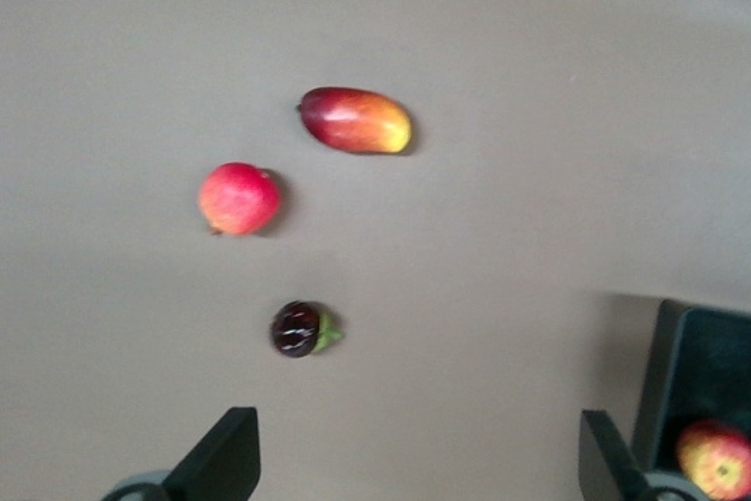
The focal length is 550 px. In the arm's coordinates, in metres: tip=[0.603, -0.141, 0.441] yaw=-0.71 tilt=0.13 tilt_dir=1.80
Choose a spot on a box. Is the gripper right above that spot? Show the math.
Box: pixel (657, 375)
Where the gripper would land: (488, 284)
Gap right in the picture ≈ 0.168 m
Gap up in the picture ≈ -0.085 m
Picture right, in the arm's axes = (cos(yaw), sin(yaw)) = (cos(-0.71), sin(-0.71)) = (0.758, -0.652)
Picture up, in the arm's axes = (-sin(yaw), cos(yaw)) = (0.652, 0.758)
Move = gap right × picture right + gap up × picture up = 0.168 × (0.758, -0.652) + (-0.085) × (0.652, 0.758) = (0.072, -0.174) m
Target = tip + move = (0.603, -0.141) + (0.072, -0.174) = (0.675, -0.315) m
Distance to move = √(0.072² + (-0.174)²) = 0.188 m
Lined up (within 0.02 m)? 0.188 ≥ 0.02, so no
